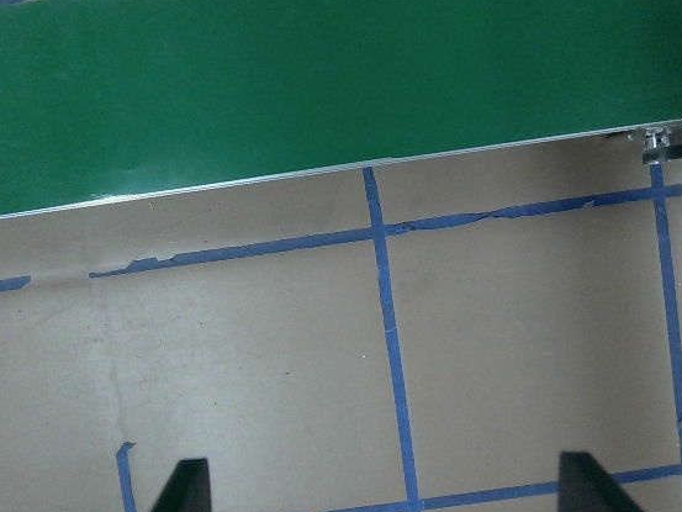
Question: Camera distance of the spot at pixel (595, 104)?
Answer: About 41.1 centimeters.

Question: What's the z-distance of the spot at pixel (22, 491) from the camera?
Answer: About 50.0 centimeters.

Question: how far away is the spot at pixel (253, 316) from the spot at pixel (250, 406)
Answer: About 7.9 centimeters.

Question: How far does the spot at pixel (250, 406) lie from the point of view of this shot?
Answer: About 49.5 centimeters.

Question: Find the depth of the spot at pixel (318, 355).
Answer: About 49.3 centimeters.

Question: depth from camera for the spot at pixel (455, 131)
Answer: About 41.1 centimeters.

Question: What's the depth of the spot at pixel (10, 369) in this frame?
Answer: About 49.5 centimeters.

